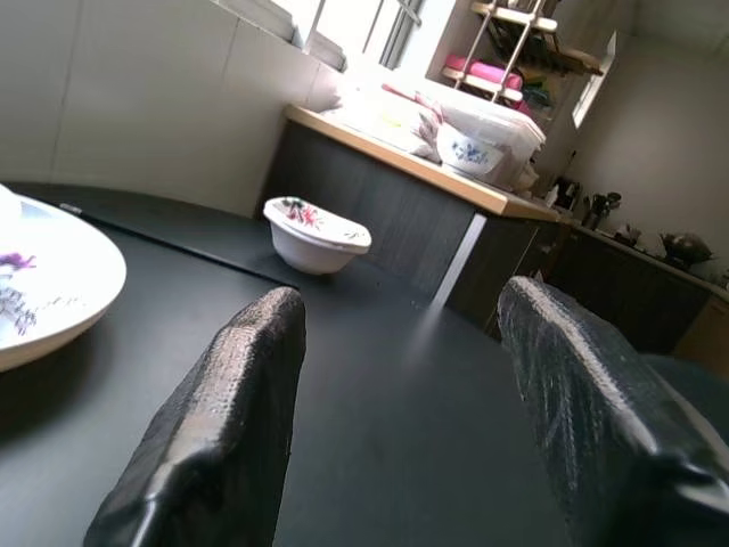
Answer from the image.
how far apart point (510, 84) and the dark counter seen at (387, 399)
Round it.
99 cm.
Length of the straight line joining point (41, 445) and point (374, 125)? Round it.
72 cm.
How much further from the camera does the dark counter seen at (387, 399) appear to be than point (540, 311)? Round it.
29 cm.
I want to know how far point (555, 438) is from the camera. Round it.
8 cm.
In terms of distance from the camera, does point (374, 125) exceed point (2, 464)? Return a boolean.
True
Need the farther of point (510, 84) and point (41, 445) from the camera.
Point (510, 84).
How far off is point (14, 353) from whoever took this picture? Round it.
22 cm.
In the actual world, point (14, 353) is how far from point (2, 464)? Round it.
5 cm.
